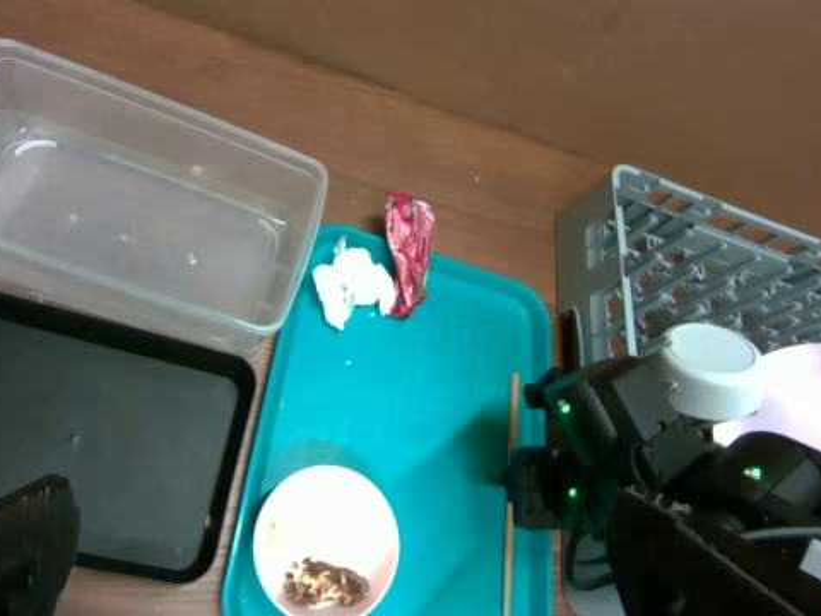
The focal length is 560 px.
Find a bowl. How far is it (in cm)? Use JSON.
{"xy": [327, 521], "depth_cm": 48.1}
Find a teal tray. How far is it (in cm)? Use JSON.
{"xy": [387, 394], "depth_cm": 56.0}
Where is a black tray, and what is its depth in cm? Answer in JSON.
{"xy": [26, 390], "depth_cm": 45.9}
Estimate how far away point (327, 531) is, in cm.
47.7
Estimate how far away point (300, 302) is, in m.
0.57
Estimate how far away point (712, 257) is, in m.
0.75
